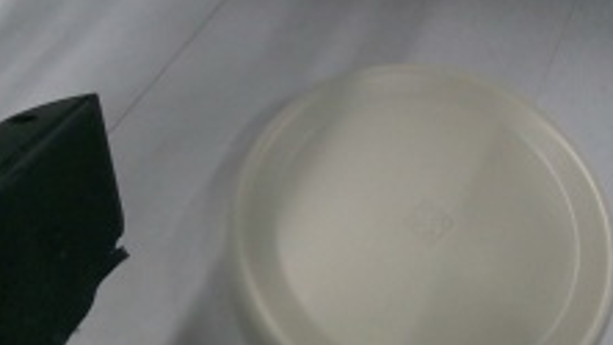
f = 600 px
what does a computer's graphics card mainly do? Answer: it handles the work of drawing images and video for the screen.
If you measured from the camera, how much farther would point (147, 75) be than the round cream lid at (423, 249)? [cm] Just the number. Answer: 4.3
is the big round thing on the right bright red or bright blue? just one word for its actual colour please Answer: cream
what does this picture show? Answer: a round cream-coloured lid or dish sits on a pale grey surface, with a dark angular piece poking in from the left.
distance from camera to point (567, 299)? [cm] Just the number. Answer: 11.5
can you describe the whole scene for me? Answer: a pale grey surface with a few thin lines fills the background, and the image is a bit blurry. a round, cream-coloured object with a raised rim and a faint diamond-shaped mark takes up much of the right side. a dark, angular piece, probably part of the gripper, comes in at the left edge.
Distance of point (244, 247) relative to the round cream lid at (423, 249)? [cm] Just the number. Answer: 3.6
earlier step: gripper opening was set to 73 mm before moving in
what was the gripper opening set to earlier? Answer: it was set to 73 mm.
